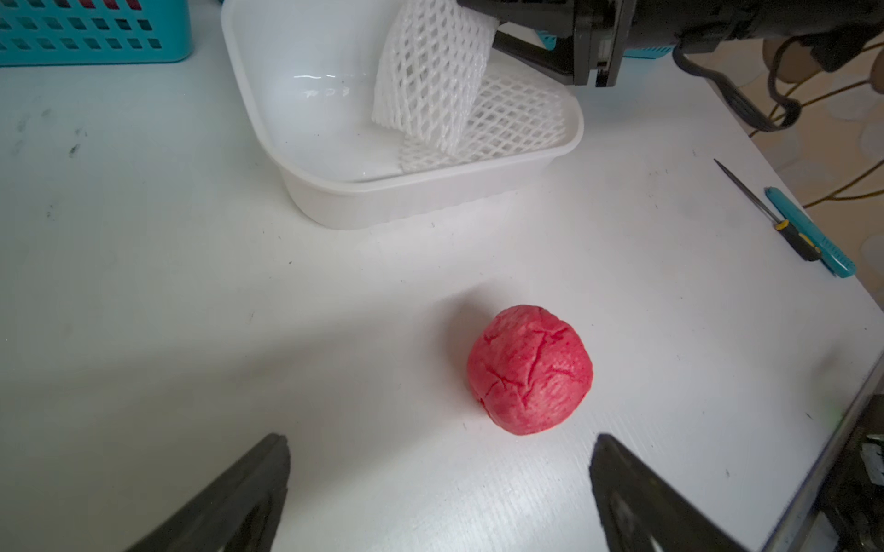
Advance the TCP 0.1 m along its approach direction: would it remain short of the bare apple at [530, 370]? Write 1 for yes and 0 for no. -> 0
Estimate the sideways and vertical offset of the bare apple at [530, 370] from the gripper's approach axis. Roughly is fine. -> The gripper should go 0.05 m to the right and 0.03 m down.
